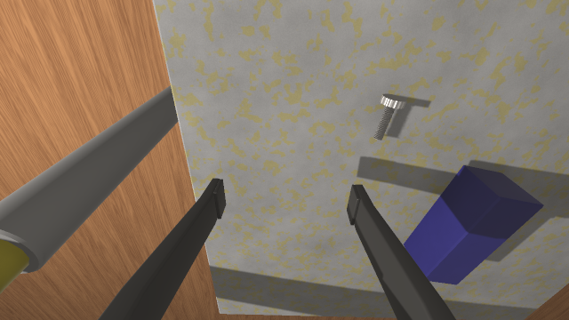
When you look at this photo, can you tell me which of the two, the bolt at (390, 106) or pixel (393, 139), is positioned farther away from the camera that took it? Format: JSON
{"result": "pixel (393, 139)"}
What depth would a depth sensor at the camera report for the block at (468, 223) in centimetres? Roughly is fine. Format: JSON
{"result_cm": 22}
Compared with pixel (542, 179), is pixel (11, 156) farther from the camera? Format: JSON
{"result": true}
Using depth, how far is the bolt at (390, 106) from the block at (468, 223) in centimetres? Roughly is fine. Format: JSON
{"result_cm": 14}
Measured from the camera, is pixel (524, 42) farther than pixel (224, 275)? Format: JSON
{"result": false}
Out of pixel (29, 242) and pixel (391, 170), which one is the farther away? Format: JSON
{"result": "pixel (29, 242)"}
